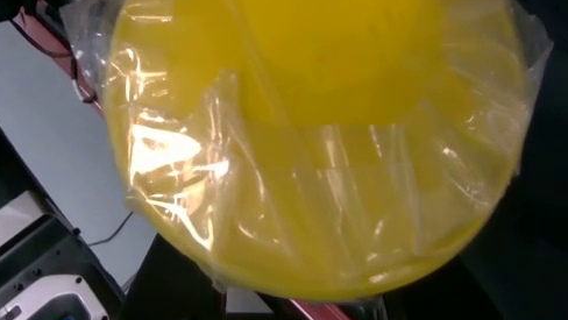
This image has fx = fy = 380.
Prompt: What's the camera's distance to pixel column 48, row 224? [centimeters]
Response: around 46.6 cm

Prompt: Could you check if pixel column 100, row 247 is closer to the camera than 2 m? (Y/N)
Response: Y

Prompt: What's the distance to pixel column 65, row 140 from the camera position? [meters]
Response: around 1.496 m

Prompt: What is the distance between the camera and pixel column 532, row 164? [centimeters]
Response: around 32.3 cm

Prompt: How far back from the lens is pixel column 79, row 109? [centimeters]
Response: around 153.5 cm

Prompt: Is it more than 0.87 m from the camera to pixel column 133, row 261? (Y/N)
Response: Y

